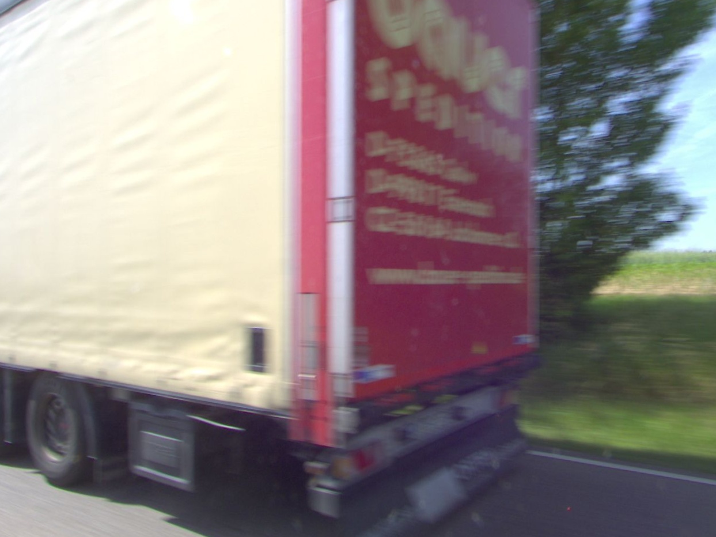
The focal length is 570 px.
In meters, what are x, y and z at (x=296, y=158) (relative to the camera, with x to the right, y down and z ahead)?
(-0.31, -0.53, 2.90)

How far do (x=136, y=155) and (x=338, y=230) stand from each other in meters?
1.77

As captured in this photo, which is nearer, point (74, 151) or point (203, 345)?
point (203, 345)

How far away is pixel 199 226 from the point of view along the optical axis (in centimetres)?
338

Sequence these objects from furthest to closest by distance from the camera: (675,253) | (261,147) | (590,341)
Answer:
(675,253), (590,341), (261,147)

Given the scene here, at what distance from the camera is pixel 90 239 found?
13.5ft

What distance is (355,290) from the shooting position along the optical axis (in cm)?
265

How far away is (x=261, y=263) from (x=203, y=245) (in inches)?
20.0

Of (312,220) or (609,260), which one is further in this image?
(609,260)

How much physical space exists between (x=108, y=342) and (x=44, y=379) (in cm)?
131

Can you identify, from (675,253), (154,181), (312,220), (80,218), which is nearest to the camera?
(312,220)

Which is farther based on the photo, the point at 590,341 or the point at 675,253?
the point at 675,253

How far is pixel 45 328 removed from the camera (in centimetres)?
451

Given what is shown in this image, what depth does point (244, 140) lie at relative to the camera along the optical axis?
315 cm

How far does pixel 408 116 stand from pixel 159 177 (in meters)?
1.92

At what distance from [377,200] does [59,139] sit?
3.00 m

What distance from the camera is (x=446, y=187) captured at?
9.15 ft

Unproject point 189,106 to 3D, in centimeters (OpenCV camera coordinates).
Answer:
(-100, -93, 347)

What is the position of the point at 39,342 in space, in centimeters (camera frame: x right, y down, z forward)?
(-246, 55, 456)

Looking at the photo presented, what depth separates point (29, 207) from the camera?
186 inches

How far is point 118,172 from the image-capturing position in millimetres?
3926

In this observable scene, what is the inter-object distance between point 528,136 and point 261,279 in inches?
81.6

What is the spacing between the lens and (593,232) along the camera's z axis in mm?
8115
